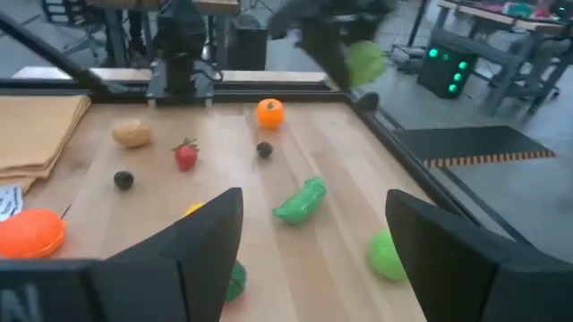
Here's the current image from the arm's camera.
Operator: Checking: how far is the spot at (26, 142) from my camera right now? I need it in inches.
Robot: It's about 15.5 in away.
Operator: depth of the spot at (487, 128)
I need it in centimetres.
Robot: It's roughly 264.0 cm from the lens.
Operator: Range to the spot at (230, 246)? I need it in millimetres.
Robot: Somewhere near 92 mm.
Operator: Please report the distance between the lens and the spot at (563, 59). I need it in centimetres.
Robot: It's 291.8 cm away.
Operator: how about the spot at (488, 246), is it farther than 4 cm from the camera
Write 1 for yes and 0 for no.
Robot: 1
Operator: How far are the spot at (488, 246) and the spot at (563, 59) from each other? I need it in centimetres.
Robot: Close to 412.4 cm.
